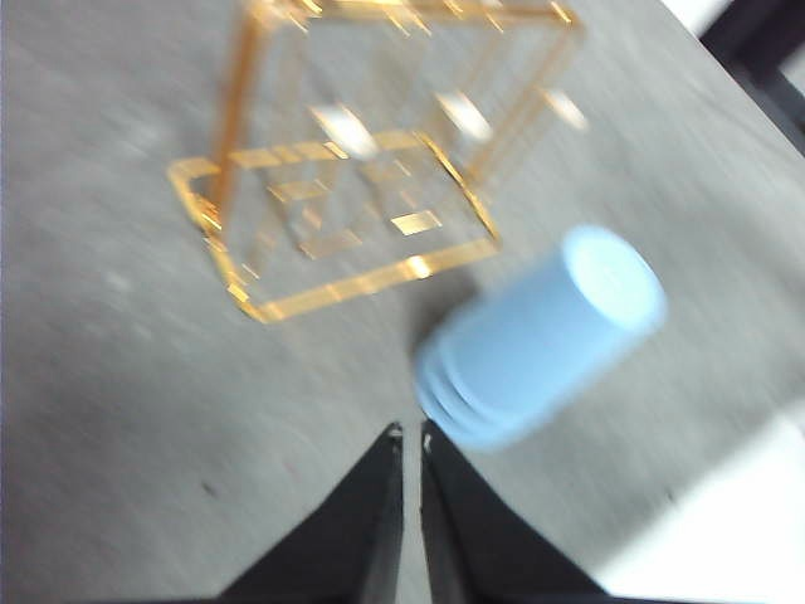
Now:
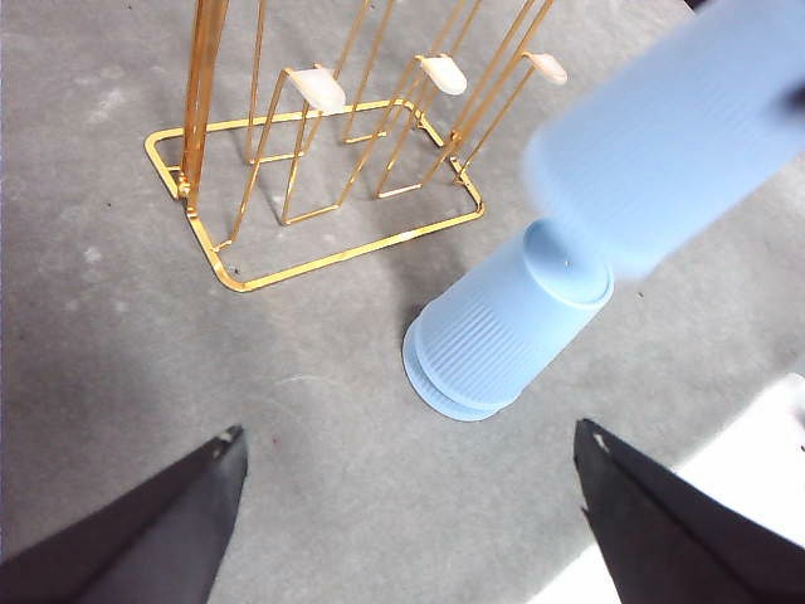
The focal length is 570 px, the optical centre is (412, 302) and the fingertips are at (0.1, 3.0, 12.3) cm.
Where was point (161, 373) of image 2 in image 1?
[183, 398]
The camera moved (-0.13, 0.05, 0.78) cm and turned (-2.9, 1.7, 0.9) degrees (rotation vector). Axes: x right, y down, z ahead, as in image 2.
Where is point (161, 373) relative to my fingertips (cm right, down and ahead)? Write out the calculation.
In image 1: (183, 398)
Lens distortion: small
Corrected for the turn = (183, 398) rotated by (2.9, -1.7, -0.9) degrees = (166, 373)
Shift in x = 166 - 161 = 5 px, too small to triangulate
Depth ≈ 31.3 cm
Right of the camera = (x - centre x) × depth / focal length = (161 - 412) × 31.3 / 570 = -13.8 cm
Down from the camera = (y - centre y) × depth / focal length = (373 - 302) × 31.3 / 570 = 3.9 cm
Offset = (right, down, depth) - fingertips = (-13.8, 3.9, 31.3) - (0.1, 3.0, 12.3) = (-13.9, 0.9, 19.0) cm
Between the fingers? no
